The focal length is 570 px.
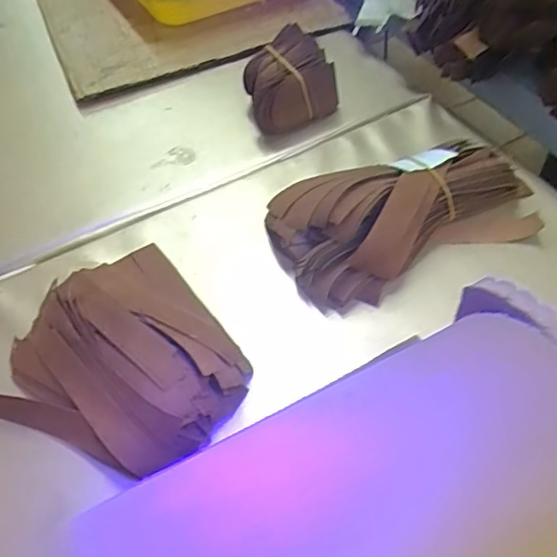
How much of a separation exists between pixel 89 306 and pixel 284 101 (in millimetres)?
216

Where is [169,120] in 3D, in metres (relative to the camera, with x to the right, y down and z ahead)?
(-0.090, -0.130, 0.473)

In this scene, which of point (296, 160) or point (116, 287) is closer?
point (116, 287)

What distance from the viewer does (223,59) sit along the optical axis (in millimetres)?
503

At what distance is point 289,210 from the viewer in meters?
0.368

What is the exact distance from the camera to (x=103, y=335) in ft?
1.071

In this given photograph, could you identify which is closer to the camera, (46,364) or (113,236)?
(46,364)

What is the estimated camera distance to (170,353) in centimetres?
31.4

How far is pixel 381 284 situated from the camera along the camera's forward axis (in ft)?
1.198

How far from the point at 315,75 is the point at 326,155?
2.41 inches

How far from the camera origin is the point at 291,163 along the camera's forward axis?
0.447m

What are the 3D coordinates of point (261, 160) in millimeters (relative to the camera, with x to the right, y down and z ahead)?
(-13, -92, 447)

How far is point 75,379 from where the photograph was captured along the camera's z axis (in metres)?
0.316

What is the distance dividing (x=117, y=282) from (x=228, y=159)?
0.461 feet

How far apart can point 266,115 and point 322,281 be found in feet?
0.520

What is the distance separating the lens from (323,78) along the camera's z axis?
44.8cm

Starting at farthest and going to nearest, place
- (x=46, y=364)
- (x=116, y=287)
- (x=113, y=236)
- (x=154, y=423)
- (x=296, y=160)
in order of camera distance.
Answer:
(x=296, y=160) → (x=113, y=236) → (x=116, y=287) → (x=46, y=364) → (x=154, y=423)

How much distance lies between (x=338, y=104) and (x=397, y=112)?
0.160 feet

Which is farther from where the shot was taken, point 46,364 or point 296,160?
point 296,160

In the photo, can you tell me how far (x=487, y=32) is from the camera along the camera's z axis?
423 mm

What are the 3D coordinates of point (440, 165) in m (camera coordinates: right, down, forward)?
(0.108, -0.076, 0.383)

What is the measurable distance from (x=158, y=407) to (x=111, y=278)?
0.109m

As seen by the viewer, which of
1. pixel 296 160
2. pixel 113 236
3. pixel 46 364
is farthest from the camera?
pixel 296 160
